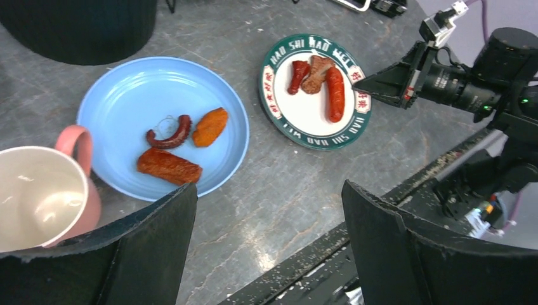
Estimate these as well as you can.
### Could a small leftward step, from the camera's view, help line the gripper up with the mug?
Yes.

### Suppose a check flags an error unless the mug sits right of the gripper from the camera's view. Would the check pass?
No.

